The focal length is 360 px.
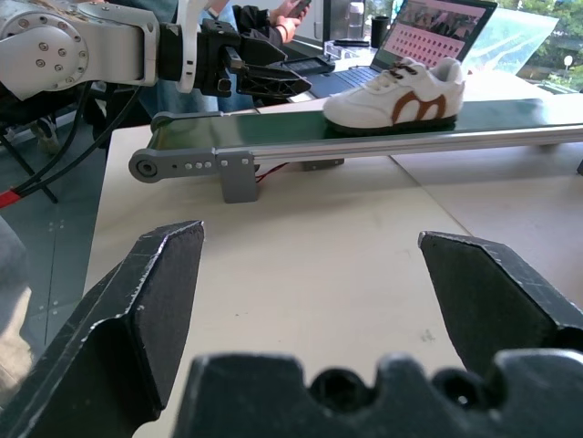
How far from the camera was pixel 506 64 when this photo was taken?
103.1cm

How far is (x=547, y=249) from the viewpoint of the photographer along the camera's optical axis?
0.349 m

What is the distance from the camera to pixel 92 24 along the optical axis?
0.271 meters

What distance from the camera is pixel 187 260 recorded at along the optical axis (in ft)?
0.291

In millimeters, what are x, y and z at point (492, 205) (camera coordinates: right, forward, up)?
(229, 406, 13)

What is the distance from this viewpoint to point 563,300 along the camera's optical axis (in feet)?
0.205

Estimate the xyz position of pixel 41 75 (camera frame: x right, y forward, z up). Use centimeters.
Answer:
(-18.4, 26.4, 10.5)

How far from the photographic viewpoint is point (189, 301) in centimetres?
8.9

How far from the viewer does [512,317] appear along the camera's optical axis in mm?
67

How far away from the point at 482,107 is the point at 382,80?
16.2cm

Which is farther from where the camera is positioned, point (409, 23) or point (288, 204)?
point (409, 23)

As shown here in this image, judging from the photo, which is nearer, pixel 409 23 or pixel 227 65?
pixel 227 65

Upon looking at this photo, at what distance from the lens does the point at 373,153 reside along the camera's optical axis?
40.3cm

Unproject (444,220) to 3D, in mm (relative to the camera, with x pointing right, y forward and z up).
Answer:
(168, 389, -3)

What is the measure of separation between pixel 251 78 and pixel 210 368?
32.9cm

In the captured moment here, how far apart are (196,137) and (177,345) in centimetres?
35.4

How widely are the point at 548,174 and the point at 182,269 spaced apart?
511 millimetres

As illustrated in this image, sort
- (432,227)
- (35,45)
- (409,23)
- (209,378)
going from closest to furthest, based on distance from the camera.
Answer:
(209,378), (35,45), (432,227), (409,23)

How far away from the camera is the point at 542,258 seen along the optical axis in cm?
34.0

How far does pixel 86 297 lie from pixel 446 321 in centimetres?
8.2

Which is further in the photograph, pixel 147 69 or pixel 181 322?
pixel 147 69

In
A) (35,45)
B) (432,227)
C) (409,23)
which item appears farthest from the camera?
(409,23)

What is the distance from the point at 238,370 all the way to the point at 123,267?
34 millimetres
